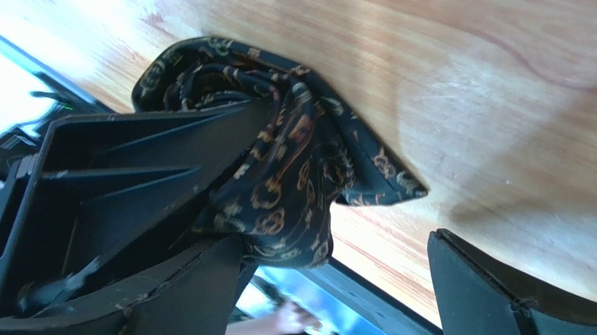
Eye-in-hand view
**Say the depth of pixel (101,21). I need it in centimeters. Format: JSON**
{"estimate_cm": 23.7}

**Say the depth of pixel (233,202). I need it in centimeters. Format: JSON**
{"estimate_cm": 11.7}

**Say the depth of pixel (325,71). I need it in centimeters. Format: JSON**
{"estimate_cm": 11.9}

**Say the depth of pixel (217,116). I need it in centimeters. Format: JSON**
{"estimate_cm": 14.1}

